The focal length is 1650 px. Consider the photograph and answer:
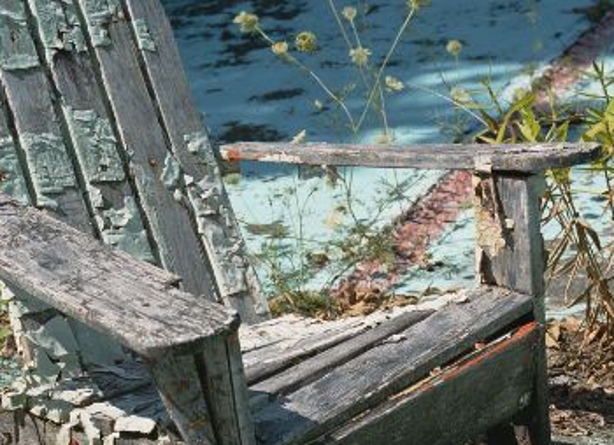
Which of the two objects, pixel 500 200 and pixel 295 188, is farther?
pixel 295 188

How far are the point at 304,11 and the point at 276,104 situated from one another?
4.15ft

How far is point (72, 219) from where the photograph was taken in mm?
3258

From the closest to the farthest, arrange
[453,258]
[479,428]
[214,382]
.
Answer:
[214,382], [479,428], [453,258]

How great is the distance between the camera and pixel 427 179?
16.0 feet

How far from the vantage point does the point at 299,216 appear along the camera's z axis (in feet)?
14.4

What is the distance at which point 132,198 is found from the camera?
133 inches

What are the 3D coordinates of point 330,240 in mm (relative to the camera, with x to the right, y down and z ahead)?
(62, 48, 4381)

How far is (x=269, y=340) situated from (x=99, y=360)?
317mm

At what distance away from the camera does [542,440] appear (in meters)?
3.05

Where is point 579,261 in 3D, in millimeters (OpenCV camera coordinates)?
(568, 81, 3477)

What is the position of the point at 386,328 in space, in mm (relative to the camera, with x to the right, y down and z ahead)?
(142, 188, 2963)

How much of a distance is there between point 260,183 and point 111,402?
2228 mm

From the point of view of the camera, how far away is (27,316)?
2951mm

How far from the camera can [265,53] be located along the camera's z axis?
6210 millimetres

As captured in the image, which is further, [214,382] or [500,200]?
[500,200]

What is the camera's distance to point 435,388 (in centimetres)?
279

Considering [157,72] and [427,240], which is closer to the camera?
[157,72]

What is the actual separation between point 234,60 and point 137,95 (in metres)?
2.70

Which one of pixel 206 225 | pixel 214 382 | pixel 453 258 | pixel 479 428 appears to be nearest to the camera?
pixel 214 382

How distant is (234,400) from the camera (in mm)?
2393

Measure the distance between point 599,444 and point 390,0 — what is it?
386cm

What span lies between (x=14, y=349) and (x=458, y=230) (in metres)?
1.29
